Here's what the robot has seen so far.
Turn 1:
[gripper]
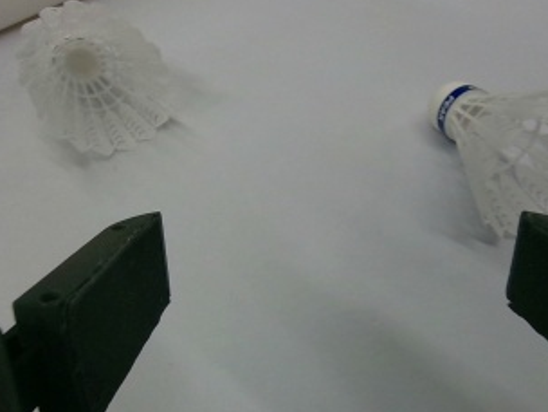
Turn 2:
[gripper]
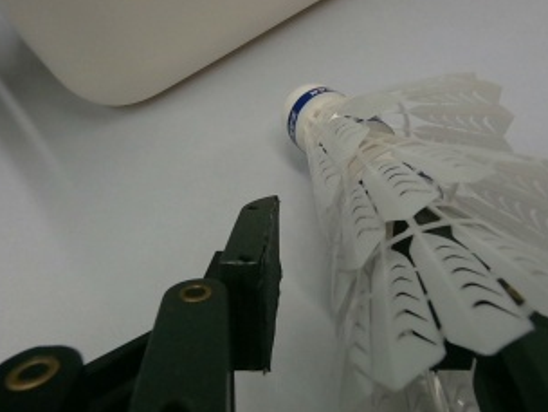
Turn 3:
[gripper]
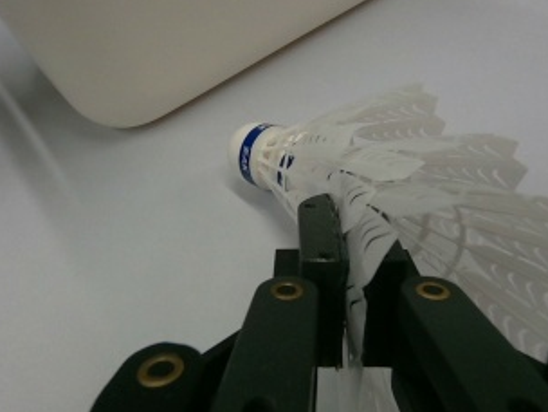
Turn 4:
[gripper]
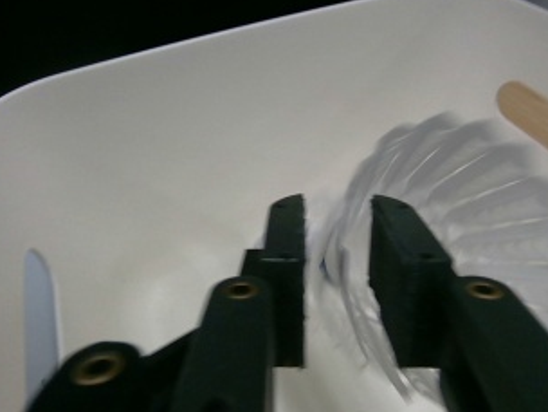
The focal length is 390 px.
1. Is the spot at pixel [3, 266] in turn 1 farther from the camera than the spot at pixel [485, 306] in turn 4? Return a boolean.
True
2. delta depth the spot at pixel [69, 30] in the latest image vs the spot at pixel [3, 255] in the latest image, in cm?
48.8
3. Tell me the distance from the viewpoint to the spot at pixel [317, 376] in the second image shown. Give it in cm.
11.1
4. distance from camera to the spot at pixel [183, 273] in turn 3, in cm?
14.9
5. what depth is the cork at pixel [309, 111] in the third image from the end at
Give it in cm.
14.3
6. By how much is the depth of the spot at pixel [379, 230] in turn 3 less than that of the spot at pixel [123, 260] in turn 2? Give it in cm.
6.4
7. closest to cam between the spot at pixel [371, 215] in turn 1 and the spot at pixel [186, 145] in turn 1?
spot at pixel [371, 215] in turn 1
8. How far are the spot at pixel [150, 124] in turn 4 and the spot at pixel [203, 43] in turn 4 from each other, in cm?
4.7
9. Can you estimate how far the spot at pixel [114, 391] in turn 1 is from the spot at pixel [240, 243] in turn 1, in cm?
9.7
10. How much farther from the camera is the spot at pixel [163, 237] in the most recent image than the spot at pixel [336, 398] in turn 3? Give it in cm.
16.1
